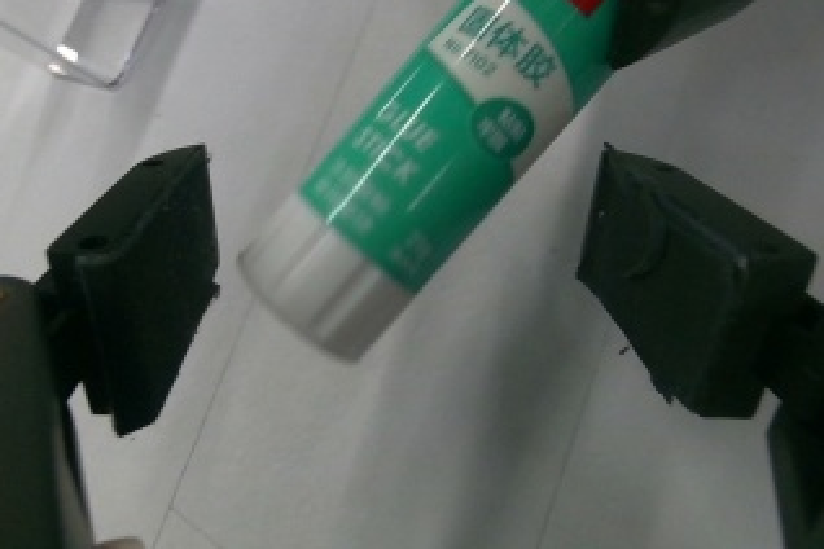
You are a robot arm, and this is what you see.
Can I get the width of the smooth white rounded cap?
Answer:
1.5 cm
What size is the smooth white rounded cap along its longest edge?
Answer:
2.3 cm
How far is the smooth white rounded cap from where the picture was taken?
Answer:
7.9 cm
